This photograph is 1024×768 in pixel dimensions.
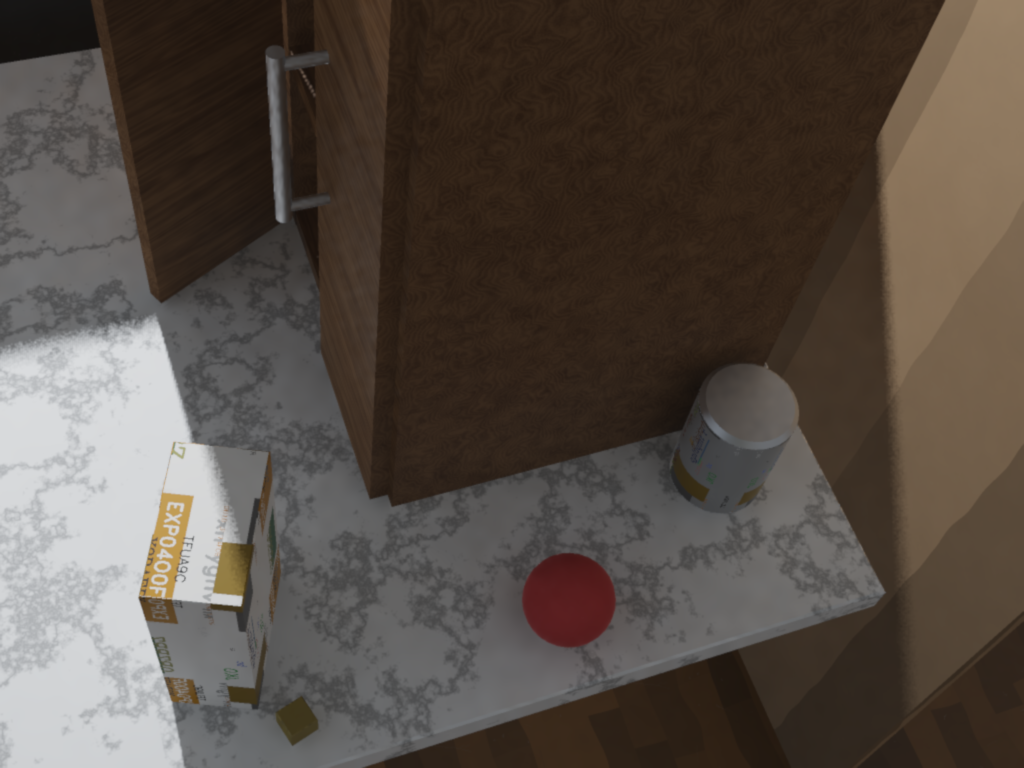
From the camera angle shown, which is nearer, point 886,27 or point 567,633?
point 886,27

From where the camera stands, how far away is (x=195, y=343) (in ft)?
3.517

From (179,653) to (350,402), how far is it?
23.5cm

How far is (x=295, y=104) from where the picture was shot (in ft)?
3.360

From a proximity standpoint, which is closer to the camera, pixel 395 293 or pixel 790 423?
pixel 395 293

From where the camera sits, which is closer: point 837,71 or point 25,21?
point 837,71

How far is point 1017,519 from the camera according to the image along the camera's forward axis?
1181 millimetres

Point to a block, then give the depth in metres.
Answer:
[297,720], 0.900 metres

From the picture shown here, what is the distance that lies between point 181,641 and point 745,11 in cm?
49.2

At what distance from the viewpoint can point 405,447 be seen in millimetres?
941

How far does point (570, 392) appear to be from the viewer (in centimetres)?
95.7

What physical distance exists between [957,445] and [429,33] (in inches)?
31.73

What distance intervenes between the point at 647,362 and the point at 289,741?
36.2 centimetres

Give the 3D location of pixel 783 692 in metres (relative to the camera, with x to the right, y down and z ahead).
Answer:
(0.355, 0.403, 1.749)

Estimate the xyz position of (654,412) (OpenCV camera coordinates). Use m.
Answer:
(0.110, 0.022, 1.033)

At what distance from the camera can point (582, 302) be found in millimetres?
858

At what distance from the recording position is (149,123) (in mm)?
925

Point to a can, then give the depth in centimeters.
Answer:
(733, 437), 95.1 centimeters

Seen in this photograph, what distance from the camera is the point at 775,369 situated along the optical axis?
1557 millimetres
